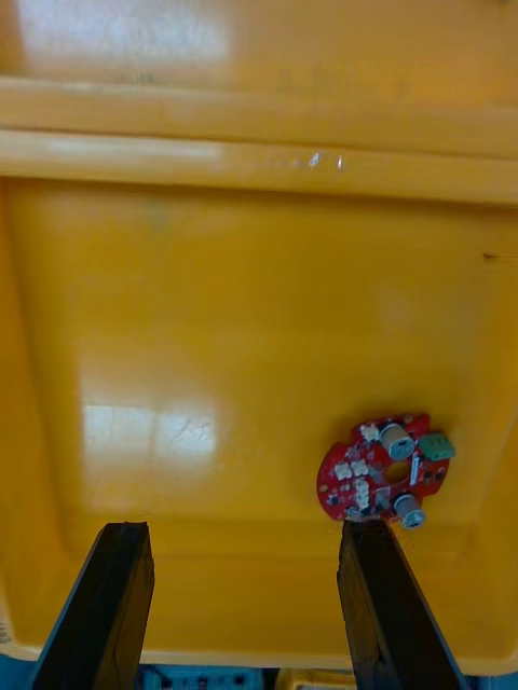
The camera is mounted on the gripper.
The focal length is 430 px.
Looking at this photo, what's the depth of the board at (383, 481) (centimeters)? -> Somewhere near 27.2 cm.
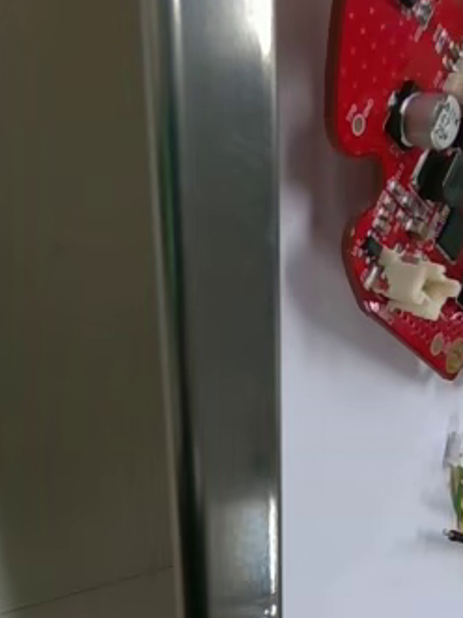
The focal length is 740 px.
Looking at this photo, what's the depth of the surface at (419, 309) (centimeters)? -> Somewhere near 12.4 cm.
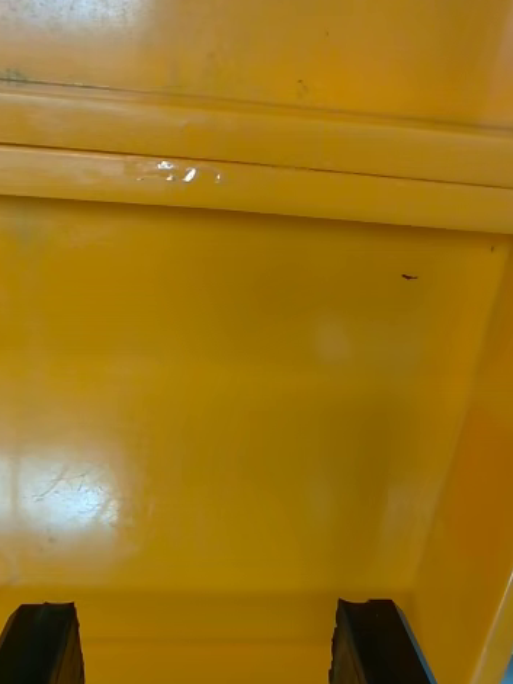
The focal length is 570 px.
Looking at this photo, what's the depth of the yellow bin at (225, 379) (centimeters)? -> Somewhere near 28.1 cm.
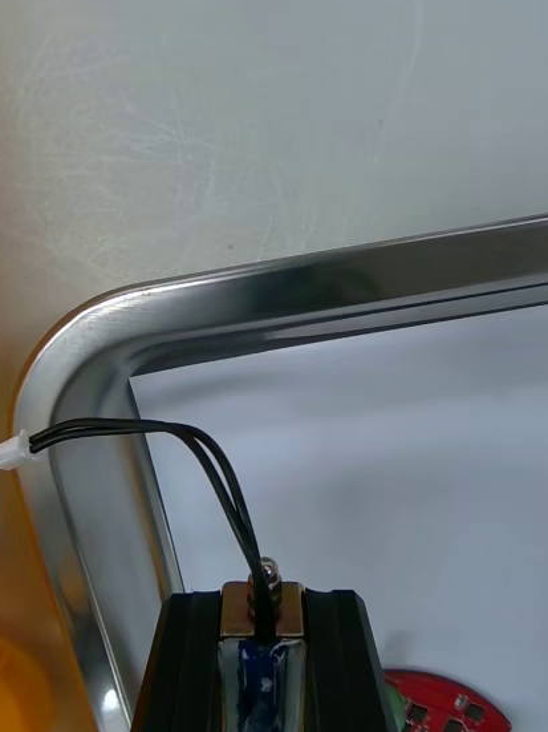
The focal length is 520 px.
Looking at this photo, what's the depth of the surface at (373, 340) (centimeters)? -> Somewhere near 14.2 cm.
